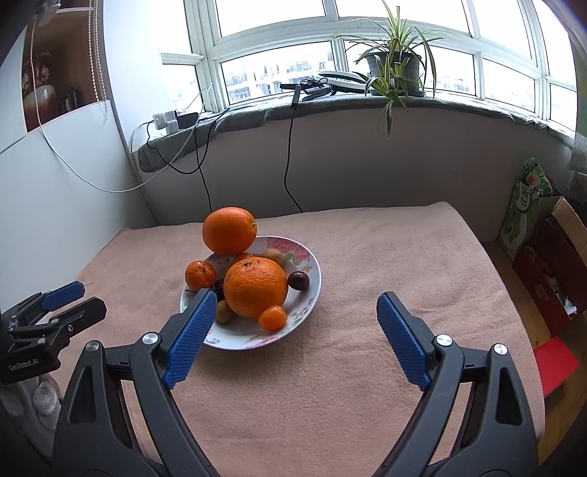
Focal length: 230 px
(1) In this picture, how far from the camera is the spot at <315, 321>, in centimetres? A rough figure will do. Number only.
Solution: 24
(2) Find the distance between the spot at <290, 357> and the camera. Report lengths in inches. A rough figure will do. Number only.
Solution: 8
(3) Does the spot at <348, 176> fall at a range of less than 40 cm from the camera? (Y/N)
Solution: N
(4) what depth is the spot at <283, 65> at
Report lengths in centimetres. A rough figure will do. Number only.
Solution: 100
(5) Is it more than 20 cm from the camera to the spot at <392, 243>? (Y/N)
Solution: Y
